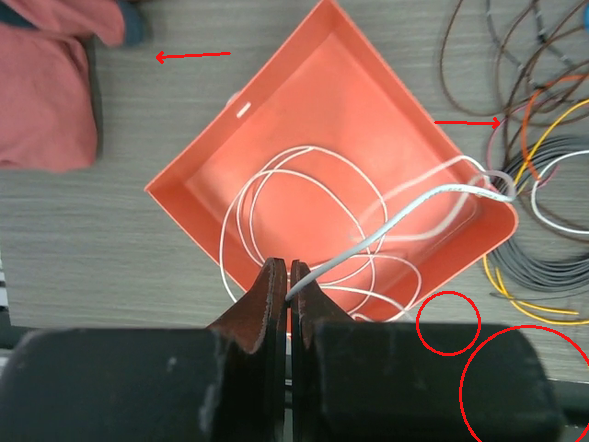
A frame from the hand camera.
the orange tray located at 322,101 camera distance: 29.6 centimetres
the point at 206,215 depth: 31.5 centimetres
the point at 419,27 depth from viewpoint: 27.6 centimetres
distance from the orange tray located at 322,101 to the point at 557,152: 18.5 centimetres
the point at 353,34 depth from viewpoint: 23.9 centimetres
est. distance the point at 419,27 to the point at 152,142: 24.1 centimetres
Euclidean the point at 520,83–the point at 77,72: 34.8 centimetres
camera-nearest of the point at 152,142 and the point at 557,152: The point at 557,152
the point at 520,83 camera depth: 27.4 centimetres
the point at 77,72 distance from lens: 28.8 centimetres
